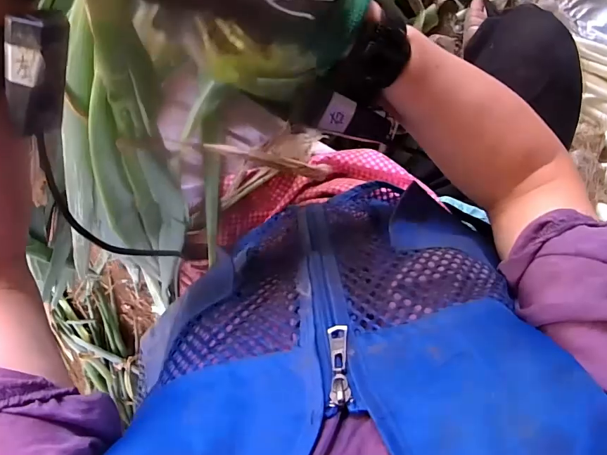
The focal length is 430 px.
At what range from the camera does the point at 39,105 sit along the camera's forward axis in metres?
0.192

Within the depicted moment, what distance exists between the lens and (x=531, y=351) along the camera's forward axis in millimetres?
187

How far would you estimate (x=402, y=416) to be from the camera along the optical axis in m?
0.176

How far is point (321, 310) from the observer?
23.0 cm

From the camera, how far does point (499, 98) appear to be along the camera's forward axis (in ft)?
0.892

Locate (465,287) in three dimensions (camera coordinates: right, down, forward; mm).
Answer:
(98, 37, 244)

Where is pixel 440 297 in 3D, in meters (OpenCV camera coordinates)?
(0.080, 0.041, 0.237)

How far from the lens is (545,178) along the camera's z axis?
0.914 feet

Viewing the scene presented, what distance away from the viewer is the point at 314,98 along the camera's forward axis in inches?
11.00

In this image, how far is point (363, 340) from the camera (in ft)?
0.708

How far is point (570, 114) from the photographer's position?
41.3 cm

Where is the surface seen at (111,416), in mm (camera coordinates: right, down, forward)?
(-103, 114, 216)
